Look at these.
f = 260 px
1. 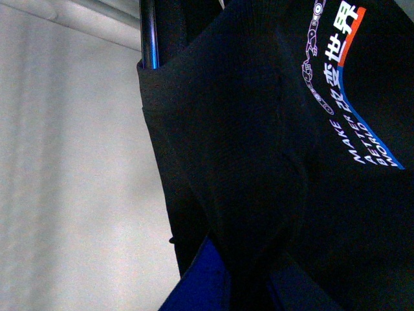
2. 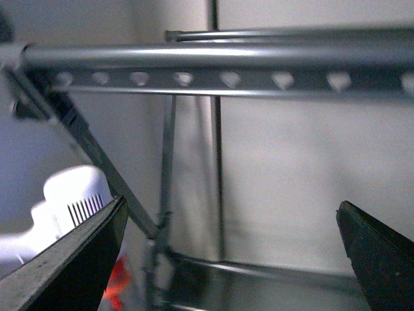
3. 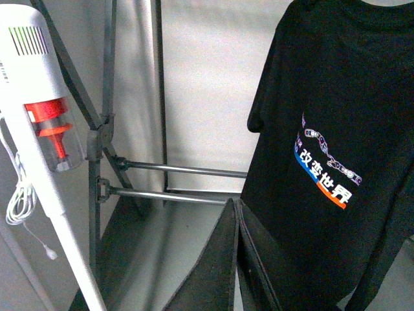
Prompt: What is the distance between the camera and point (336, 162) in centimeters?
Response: 46.0 centimetres.

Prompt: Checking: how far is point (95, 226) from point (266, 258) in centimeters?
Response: 109.1 centimetres.

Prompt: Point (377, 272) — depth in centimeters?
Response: 33.8 centimetres.

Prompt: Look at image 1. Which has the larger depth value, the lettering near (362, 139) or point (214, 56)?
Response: The lettering near (362, 139).

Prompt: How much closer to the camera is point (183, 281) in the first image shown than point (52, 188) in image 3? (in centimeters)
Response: 50.4 centimetres.

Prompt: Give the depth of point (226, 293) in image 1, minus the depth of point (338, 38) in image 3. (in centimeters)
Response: -34.1 centimetres.

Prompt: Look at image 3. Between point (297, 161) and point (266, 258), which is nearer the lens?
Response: Point (266, 258).

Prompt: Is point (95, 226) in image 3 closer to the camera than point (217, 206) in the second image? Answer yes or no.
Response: Yes.

